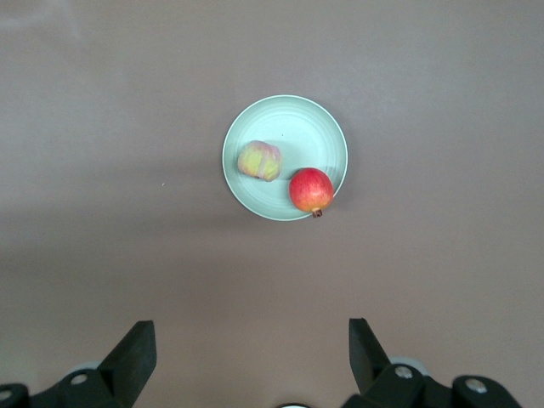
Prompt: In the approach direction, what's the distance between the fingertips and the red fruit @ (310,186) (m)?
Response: 0.399 m ahead.

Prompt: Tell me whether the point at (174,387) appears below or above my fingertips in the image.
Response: In the image, the point at (174,387) is below the fingertips.

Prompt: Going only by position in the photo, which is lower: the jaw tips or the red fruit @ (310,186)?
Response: The jaw tips are lower in the photo.

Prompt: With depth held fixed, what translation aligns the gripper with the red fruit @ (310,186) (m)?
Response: Slide 0.076 m right and 0.045 m up.

